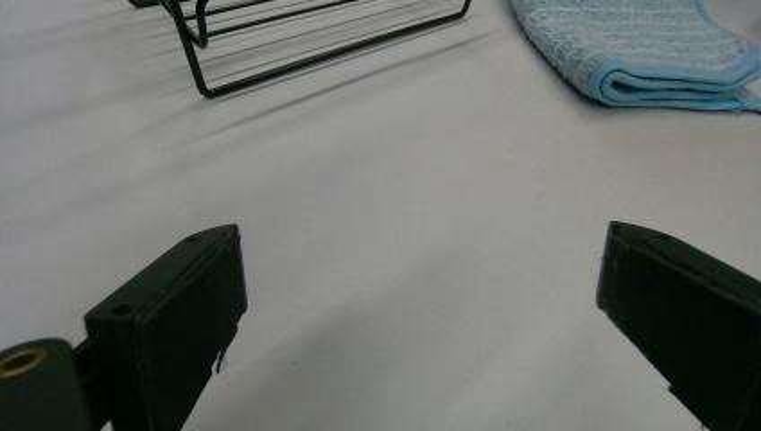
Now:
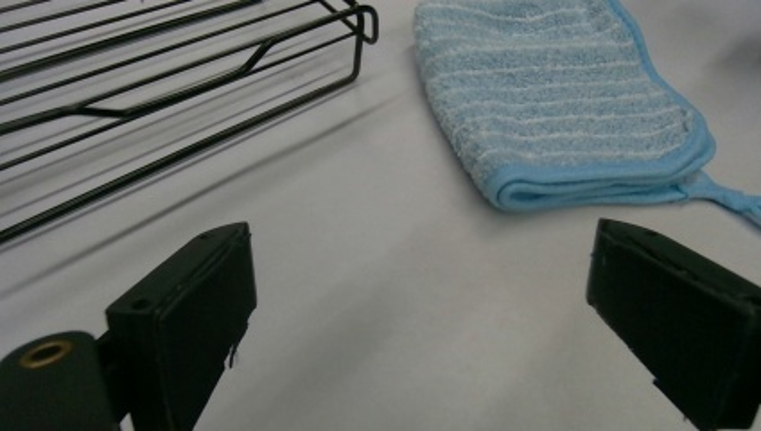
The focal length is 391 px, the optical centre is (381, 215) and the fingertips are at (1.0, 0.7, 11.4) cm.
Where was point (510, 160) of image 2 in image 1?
[610, 56]
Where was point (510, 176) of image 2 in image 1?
[612, 66]
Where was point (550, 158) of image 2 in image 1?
[638, 61]
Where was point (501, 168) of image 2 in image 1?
[604, 61]
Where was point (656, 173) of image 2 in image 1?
[721, 79]
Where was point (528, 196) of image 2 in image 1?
[623, 88]
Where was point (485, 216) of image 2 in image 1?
[584, 108]
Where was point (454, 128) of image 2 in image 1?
[557, 44]
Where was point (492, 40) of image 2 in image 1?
out of view
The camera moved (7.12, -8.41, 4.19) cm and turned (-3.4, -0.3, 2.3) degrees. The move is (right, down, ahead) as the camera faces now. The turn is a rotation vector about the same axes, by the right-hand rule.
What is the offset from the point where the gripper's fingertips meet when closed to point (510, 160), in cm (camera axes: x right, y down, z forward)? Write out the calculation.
In image 1: (610, 56)
Lens distortion: small
Without the rotation = (610, 56) rotated by (3.4, 0.3, -2.3) degrees = (612, 18)
Parallax in y = 18 − 160 = -142 px
Pixels from centre = 18 − 215 = -197 px
Depth = (focal length × move down − pixels from centre × move ahead) / parallax = (391 × (-8.41) − (-197) × 4.19) / (-142) = (-3288.31 − (-825.43)) / (-142) = -2462.88 / (-142) = 17.3 cm
Right of the camera = (x − centre x) × depth / focal length = (510 − 381) × 17.3 / 391 = 5.7 cm
Down from the camera = (y − centre y) × depth / focal length = (160 − 215) × 17.3 / 391 = -2.4 cm
From the fingertips = (right, down, depth) − fingertips = (5.7, -2.4, 17.3) − (1.0, 0.7, 11.4) = (4.7, -3.1, 5.9) cm
Between the fingers? no
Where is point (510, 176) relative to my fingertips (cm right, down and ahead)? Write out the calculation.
In image 1: (612, 66)
Lens distortion: small
Without the rotation = (612, 66) rotated by (3.4, 0.3, -2.3) degrees = (614, 29)
Parallax in y = 29 − 176 = -147 px
Pixels from centre = 29 − 215 = -186 px
Depth = (focal length × move down − pixels from centre × move ahead) / parallax = (391 × (-8.41) − (-186) × 4.19) / (-147) = (-3288.31 − (-779.34)) / (-147) = -2508.97 / (-147) = 17.1 cm
Right of the camera = (x − centre x) × depth / focal length = (510 − 381) × 17.1 / 391 = 5.6 cm
Down from the camera = (y − centre y) × depth / focal length = (176 − 215) × 17.1 / 391 = -1.7 cm
From the fingertips = (right, down, depth) − fingertips = (5.6, -1.7, 17.1) − (1.0, 0.7, 11.4) = (4.6, -2.4, 5.7) cm
Between the fingers? no
